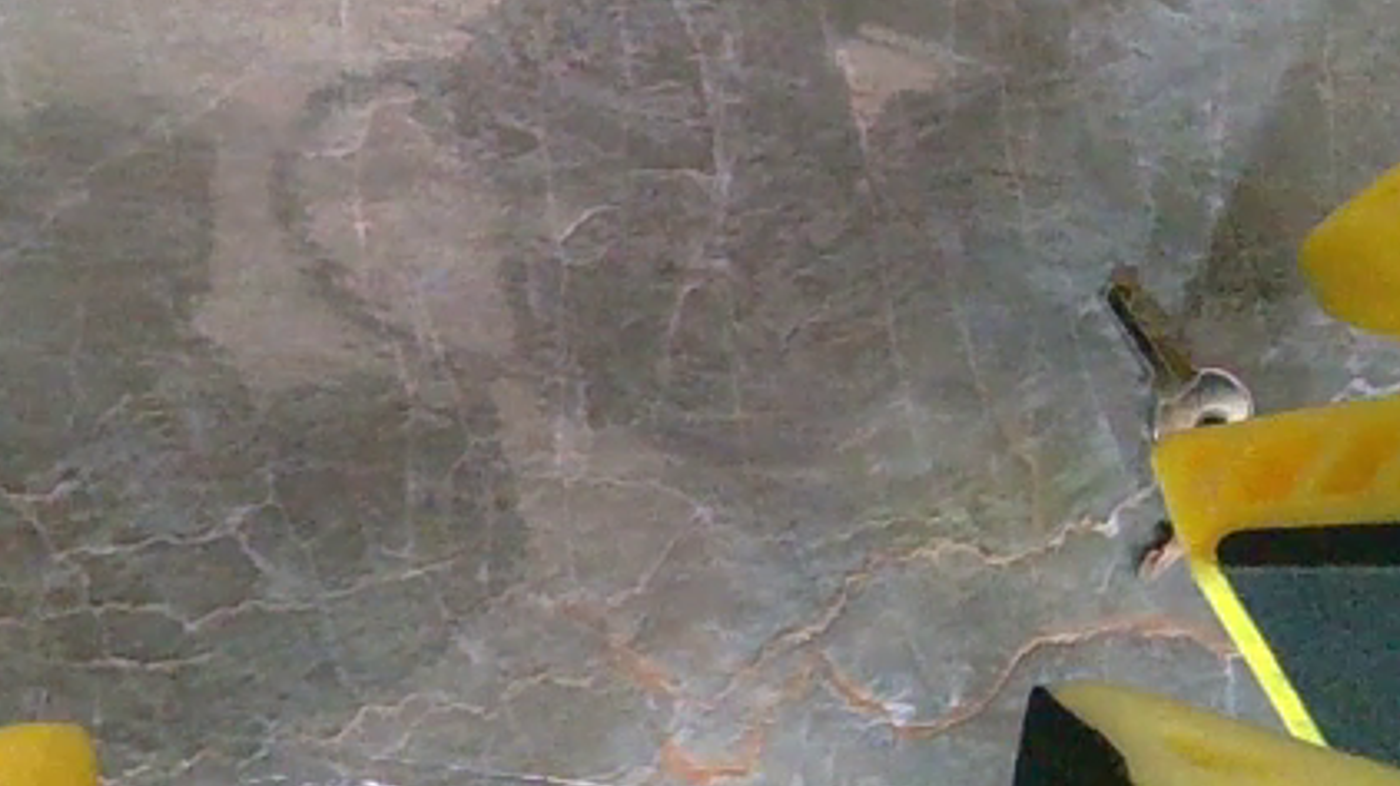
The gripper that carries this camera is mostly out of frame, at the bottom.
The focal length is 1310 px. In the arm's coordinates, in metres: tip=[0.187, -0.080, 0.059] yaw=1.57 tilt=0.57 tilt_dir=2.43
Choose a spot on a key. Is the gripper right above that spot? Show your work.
Key: at (1176, 386)
Where the gripper would land: (374, 578)
Offset right in the picture ~ 0.113 m
Offset up in the picture ~ 0.014 m
Picture right, in the arm's axes = (cos(yaw), sin(yaw)) = (cos(1.57), sin(1.57)) = (0.001, 1.000)
Picture up, in the arm's axes = (-sin(yaw), cos(yaw)) = (-1.000, 0.001)
Move = offset right * picture right + offset up * picture up = 0.113 * (0.001, 1.000) + 0.014 * (-1.000, 0.001) = (-0.014, 0.113) m
Target = tip + move = (0.187, -0.080) + (-0.014, 0.113) = (0.173, 0.033) m
Distance to move = sqrt((-0.014)**2 + 0.113**2) = 0.114 m
Lined up (within 0.02 m)? 0.114 >= 0.02, so no
